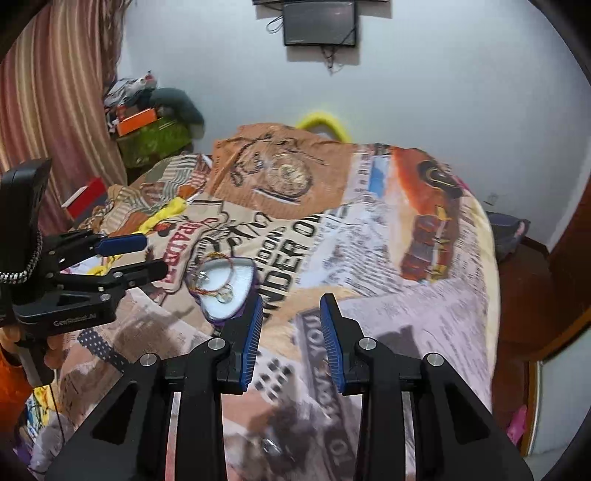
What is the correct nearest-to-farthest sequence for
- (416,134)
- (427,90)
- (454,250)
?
(454,250), (427,90), (416,134)

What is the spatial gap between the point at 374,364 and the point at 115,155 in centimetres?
199.4

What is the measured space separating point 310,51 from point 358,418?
144.6cm

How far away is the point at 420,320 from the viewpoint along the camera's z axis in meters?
0.243

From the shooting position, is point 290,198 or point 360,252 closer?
point 360,252

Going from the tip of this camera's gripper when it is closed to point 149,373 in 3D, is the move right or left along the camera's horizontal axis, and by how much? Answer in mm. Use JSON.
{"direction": "left", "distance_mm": 47}

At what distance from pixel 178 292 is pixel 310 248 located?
217 millimetres

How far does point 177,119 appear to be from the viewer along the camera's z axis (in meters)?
1.349

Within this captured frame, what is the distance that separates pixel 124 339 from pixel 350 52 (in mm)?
1422

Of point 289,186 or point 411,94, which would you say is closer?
point 289,186

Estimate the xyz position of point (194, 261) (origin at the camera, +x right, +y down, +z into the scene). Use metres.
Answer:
(-0.152, 0.027, 0.349)

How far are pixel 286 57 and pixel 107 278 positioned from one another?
1.400m

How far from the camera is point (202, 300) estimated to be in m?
0.268

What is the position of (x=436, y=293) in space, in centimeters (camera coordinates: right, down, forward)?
(21.4, 7.0, 27.4)

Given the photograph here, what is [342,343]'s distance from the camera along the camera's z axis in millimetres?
79

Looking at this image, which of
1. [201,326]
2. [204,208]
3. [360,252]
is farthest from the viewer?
[204,208]

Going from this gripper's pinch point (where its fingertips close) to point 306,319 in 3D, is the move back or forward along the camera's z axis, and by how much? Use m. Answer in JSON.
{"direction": "forward", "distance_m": 0.108}

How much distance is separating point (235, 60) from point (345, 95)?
0.728m

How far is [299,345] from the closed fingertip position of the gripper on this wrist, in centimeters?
11.3

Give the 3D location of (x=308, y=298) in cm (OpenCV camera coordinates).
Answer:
(2.5, 6.6, 27.3)

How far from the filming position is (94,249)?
156mm

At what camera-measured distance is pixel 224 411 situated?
165 millimetres

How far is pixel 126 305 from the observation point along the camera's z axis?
0.281 meters

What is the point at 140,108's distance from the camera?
1080 millimetres

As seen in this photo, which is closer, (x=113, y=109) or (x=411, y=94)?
(x=411, y=94)

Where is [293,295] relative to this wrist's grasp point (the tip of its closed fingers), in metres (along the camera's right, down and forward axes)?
(0.006, 0.030, 0.164)

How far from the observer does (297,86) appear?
43.46 inches
